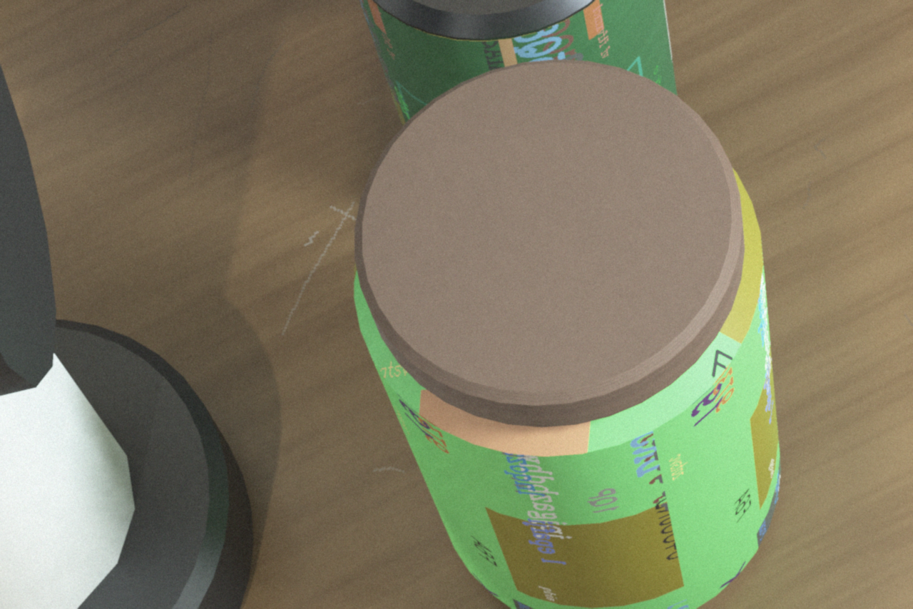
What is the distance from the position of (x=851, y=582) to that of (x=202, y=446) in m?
0.16

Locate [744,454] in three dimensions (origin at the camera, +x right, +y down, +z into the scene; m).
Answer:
(0.065, 0.034, 0.547)

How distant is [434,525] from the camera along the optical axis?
625 mm

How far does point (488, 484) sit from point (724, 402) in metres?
0.05

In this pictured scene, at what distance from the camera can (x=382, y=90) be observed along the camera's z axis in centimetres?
68.6

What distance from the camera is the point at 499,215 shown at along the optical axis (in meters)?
0.50

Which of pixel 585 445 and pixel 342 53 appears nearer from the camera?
pixel 585 445

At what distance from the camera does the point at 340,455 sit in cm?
63.8

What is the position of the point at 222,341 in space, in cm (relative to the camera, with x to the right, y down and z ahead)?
(-6.3, 1.0, 65.8)

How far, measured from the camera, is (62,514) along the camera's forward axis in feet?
1.84

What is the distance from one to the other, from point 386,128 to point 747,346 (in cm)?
19.8

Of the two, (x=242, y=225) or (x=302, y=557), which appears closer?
(x=302, y=557)

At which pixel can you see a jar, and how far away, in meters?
[575, 336], 0.487 meters

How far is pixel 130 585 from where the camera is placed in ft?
1.94

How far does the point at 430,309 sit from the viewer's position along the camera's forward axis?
495 millimetres

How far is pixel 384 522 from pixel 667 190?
164 millimetres

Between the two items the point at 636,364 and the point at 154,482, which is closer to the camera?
the point at 636,364

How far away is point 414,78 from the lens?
59.3cm
